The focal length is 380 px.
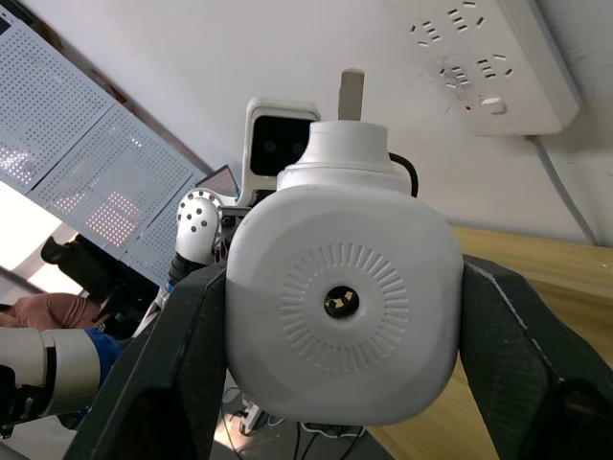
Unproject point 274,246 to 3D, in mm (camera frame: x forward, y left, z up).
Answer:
(85, 7, -4)

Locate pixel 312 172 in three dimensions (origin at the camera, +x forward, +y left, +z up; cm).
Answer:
(9.4, -0.2, 1.4)

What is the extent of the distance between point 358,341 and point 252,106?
0.177 metres

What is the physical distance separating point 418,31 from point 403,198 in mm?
233

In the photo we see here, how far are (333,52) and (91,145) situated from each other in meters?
1.298

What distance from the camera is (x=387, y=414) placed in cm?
8.8

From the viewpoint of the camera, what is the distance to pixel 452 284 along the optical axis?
8.8cm

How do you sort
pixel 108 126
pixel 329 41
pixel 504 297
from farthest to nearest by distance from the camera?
pixel 108 126
pixel 329 41
pixel 504 297

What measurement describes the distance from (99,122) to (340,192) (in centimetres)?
154.6

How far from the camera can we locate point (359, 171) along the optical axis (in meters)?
0.092

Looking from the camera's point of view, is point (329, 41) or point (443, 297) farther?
point (329, 41)

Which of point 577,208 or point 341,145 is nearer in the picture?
point 341,145

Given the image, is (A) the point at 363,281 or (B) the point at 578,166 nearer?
(A) the point at 363,281

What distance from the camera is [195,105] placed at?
897mm

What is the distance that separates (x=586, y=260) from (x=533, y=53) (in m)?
0.246

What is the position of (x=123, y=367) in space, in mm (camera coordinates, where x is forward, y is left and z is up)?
(62, 31, -23)

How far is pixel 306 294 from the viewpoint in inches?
3.40

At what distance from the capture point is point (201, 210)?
1.102ft

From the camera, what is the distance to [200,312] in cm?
7.4

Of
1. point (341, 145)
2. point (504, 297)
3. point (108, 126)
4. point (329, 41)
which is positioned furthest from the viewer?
point (108, 126)

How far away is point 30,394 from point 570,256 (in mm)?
507

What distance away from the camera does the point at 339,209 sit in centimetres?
8.5

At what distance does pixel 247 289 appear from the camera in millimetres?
86
